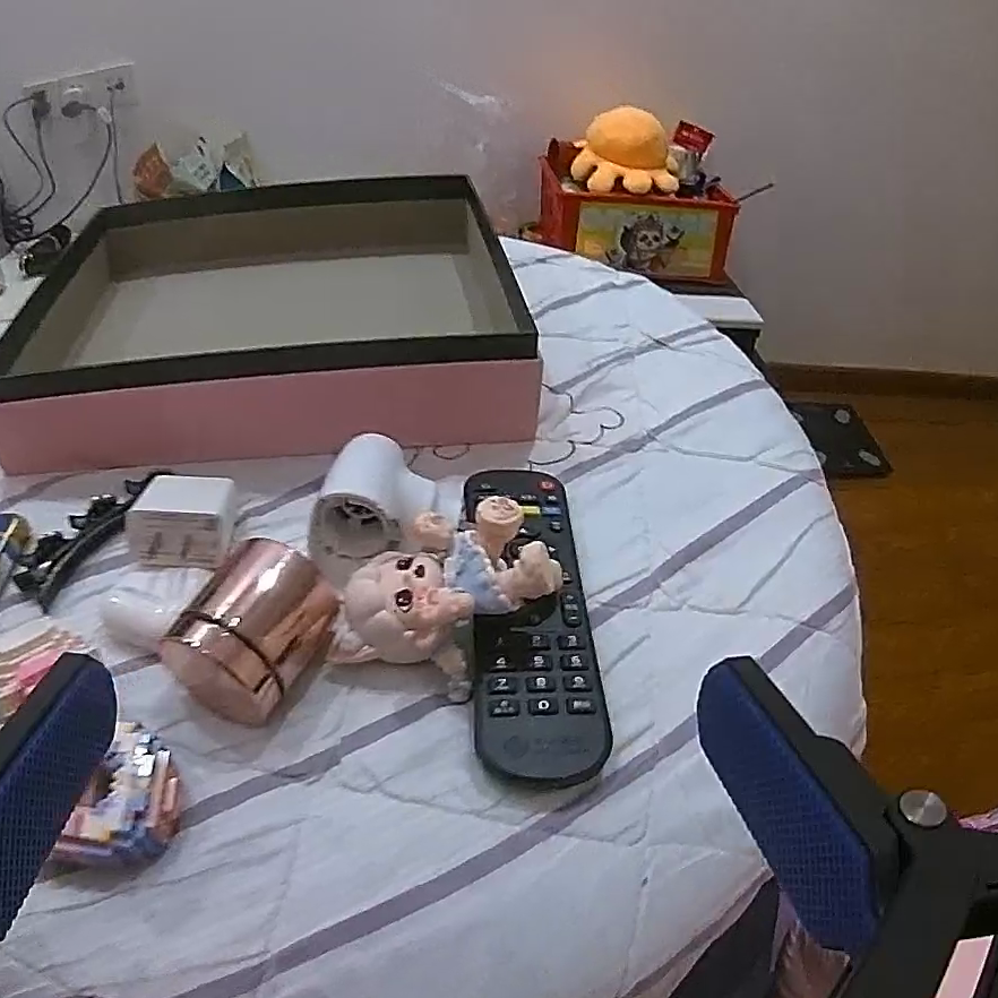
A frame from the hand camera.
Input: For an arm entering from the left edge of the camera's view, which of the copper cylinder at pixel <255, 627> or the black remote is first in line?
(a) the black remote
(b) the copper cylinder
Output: b
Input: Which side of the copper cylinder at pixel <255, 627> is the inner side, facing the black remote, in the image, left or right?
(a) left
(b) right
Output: b
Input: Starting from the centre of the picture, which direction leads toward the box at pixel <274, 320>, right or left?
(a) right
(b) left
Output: b
